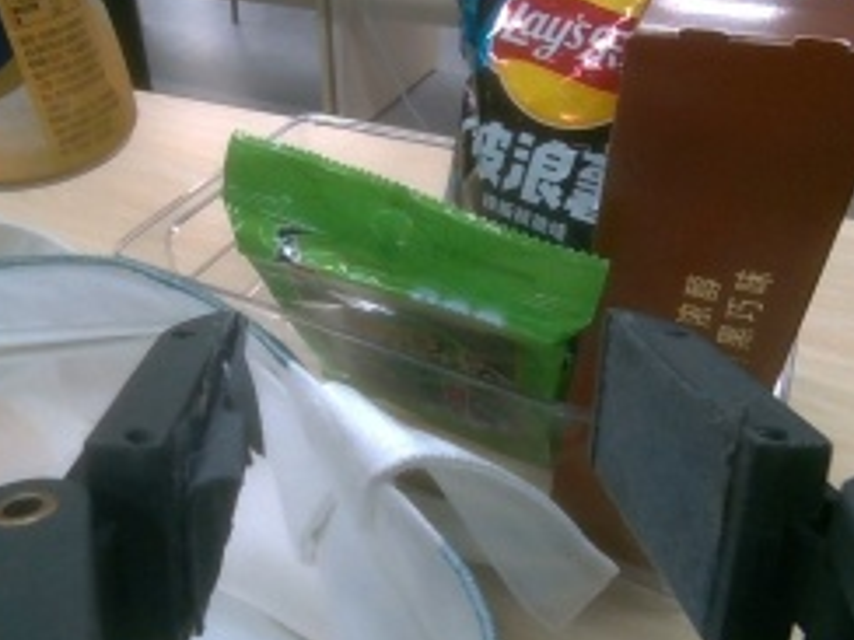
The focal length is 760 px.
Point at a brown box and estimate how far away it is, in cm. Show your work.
Pixel: (764, 61)
Edge pixels: (618, 104), (849, 197)
Apparent span = sqrt((849 - 618)^2 + (197 - 104)^2) = 249 px
Real span ≈ 5.4 cm
Distance from the camera = focal length * real span / apparent span = 760 * 5.4 / 249 = 16.5 cm
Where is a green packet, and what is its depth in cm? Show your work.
Pixel: (432, 295)
Edge pixels: (236, 235), (567, 359)
Apparent span = sqrt((567 - 236)^2 + (359 - 235)^2) = 353 px
Real span ≈ 10.7 cm
Distance from the camera = focal length * real span / apparent span = 760 * 10.7 / 353 = 23.0 cm
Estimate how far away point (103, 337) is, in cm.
20.7
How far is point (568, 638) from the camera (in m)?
0.262
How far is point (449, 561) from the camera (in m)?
0.127
